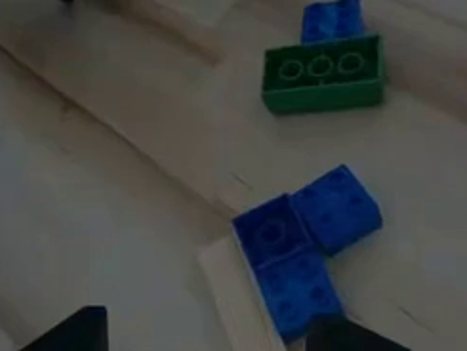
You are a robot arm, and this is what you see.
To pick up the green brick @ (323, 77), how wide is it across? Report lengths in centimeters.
3.7 centimeters

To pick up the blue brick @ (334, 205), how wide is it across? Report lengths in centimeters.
3.4 centimeters

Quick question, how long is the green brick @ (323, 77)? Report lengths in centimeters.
6.3 centimeters

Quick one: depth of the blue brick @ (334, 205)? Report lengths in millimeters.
303 millimeters

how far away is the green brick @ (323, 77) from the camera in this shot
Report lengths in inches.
13.2 inches

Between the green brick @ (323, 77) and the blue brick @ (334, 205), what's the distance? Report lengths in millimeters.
77 millimeters

